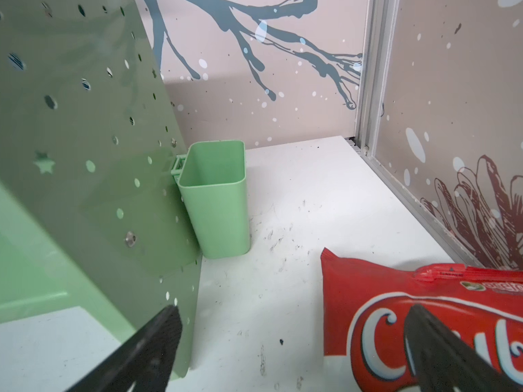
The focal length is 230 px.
If I slice the image with a vertical cut through the gripper, which piece, left or right, would contain the red crisp packet near column 462, row 319? right
Splitting the photo down the middle, which half would be safe to throw away if the red crisp packet near column 462, row 319 is needed, left or right? left
